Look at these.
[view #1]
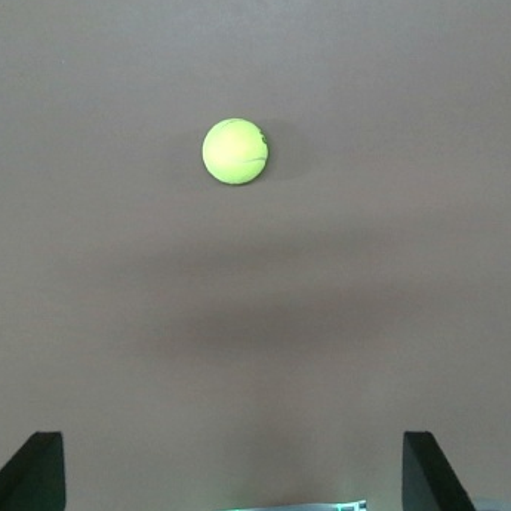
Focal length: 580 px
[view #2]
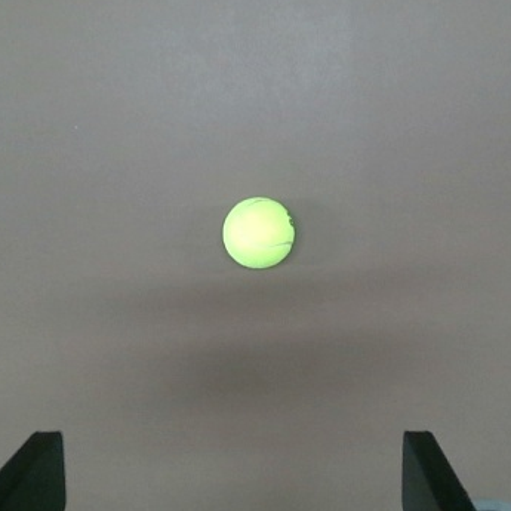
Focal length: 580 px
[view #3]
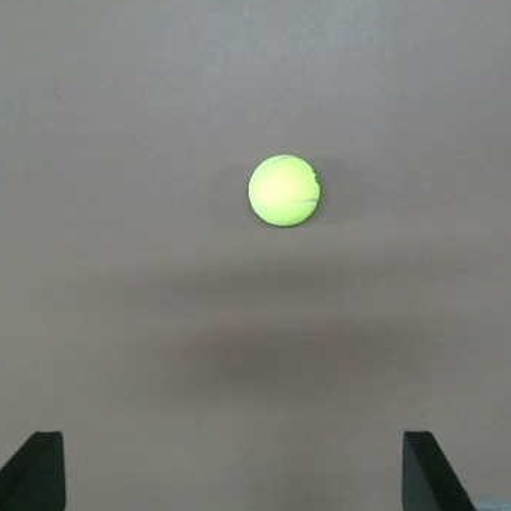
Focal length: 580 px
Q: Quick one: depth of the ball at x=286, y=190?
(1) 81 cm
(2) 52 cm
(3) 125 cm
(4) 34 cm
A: 2
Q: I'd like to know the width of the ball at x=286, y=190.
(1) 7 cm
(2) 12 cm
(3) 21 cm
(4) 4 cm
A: 1
